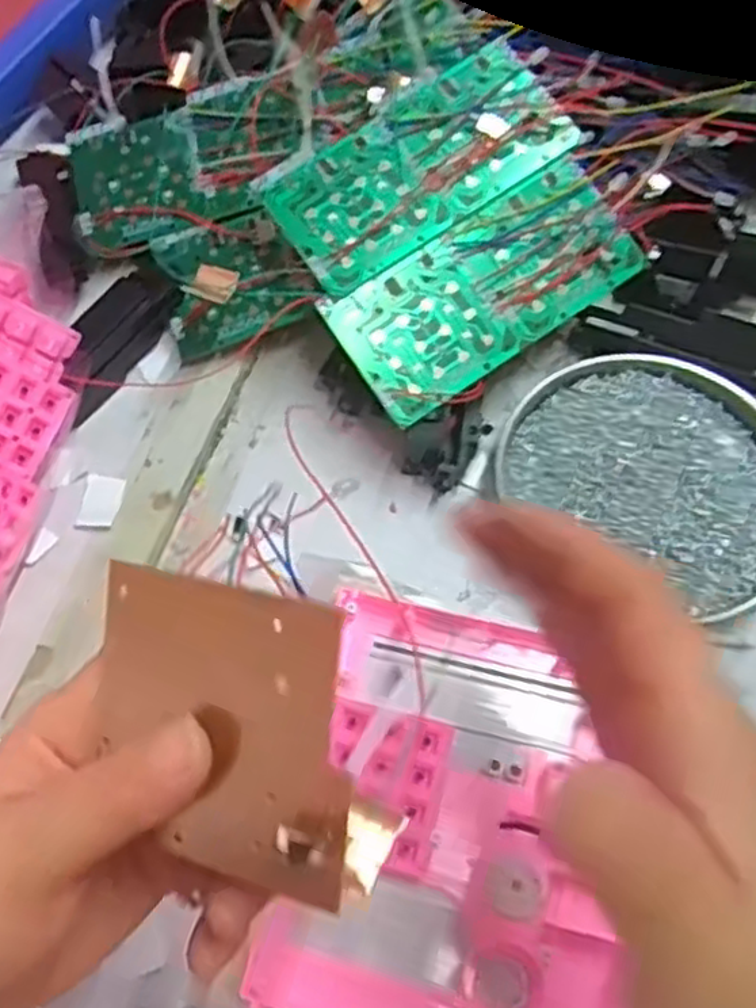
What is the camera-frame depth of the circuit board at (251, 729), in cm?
21.0
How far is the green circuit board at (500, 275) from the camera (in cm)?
41.1
